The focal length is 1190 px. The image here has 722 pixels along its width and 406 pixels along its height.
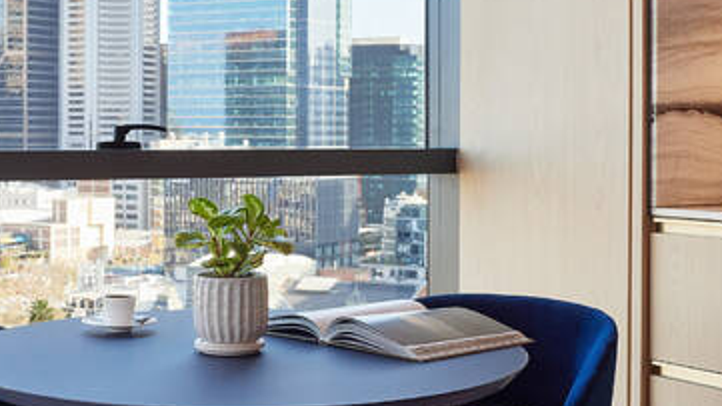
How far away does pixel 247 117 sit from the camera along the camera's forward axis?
10.5 feet

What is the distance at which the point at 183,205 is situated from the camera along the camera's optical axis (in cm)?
307

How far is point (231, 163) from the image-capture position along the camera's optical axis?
3.07 meters

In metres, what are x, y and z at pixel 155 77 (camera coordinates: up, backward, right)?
(0.33, -3.05, -0.53)

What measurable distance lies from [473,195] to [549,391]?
97 centimetres

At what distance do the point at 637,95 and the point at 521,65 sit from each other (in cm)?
42

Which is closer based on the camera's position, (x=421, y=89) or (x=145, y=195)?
(x=145, y=195)

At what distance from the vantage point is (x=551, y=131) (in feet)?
10.6

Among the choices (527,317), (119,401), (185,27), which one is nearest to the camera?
(119,401)

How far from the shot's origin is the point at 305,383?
178 centimetres

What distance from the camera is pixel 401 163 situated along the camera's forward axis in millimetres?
3375

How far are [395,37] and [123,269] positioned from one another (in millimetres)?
1083

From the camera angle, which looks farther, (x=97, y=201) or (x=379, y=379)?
(x=97, y=201)

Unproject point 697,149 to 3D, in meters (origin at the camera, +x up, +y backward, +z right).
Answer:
(0.13, -3.04, 0.82)

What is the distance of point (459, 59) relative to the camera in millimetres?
3515

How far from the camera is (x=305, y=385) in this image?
1.76 m

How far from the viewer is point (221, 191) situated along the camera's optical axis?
10.2ft

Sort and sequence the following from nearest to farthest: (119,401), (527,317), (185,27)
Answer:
1. (119,401)
2. (527,317)
3. (185,27)

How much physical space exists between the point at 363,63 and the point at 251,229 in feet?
4.90

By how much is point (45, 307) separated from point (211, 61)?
0.78 m

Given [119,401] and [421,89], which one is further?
[421,89]

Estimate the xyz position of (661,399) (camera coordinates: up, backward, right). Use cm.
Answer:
(-47, -299, 72)

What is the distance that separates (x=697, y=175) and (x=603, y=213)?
0.24 metres
